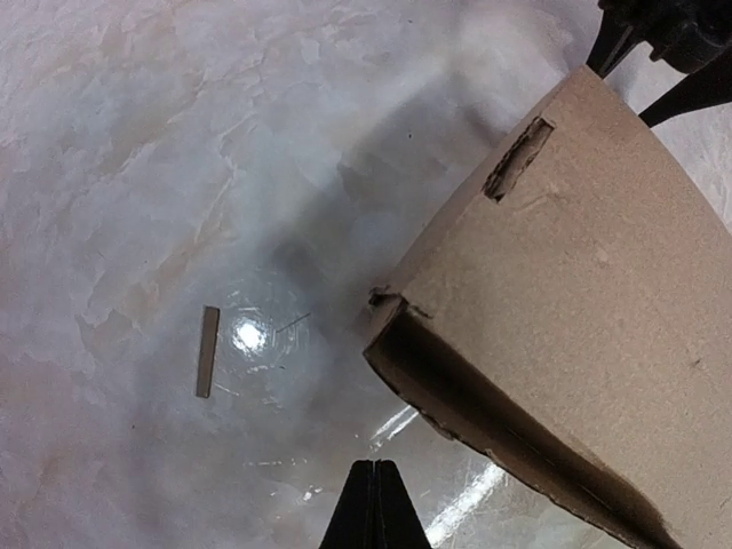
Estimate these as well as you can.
[request] What's the distance from my viewpoint to point (599, 124) in inches?
[reply] Around 3.7 inches
[request] Quick sanity check: the thin cardboard scrap at (206, 351) more than 4 inches out from the camera? Return a boolean.
[reply] True
[request] Please tell me the depth of the box at (573, 286) as seen from the camera. (Unit: inches)
[reply] Around 3.4 inches
